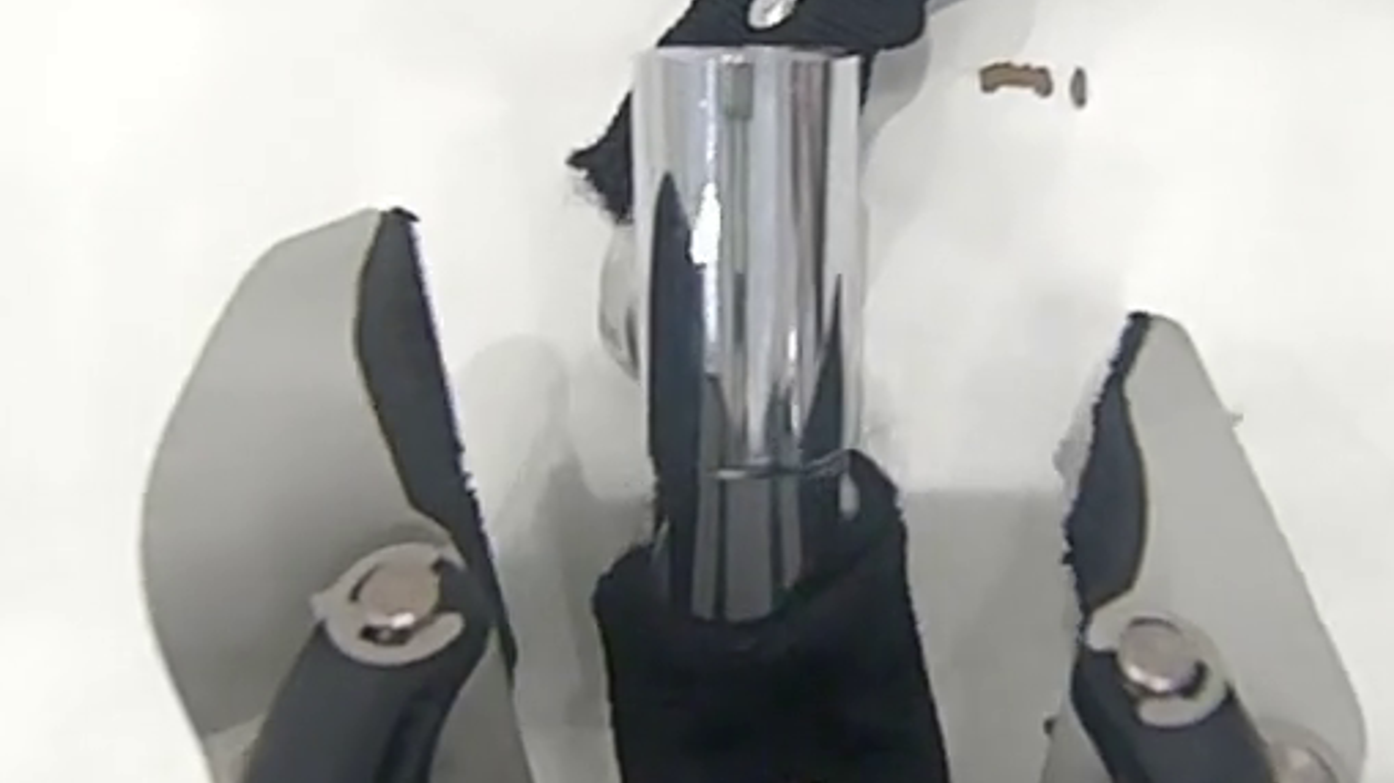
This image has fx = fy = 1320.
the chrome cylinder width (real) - 1.9 cm
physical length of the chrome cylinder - 4.8 cm
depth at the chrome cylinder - 10.9 cm
